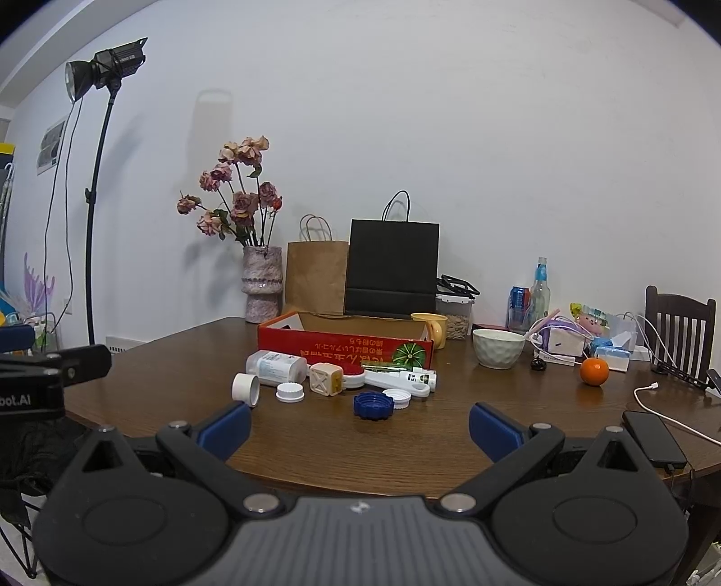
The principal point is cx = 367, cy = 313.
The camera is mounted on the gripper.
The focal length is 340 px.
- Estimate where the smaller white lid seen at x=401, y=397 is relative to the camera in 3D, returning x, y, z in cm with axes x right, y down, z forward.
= (5.6, 10.3, 46.5)
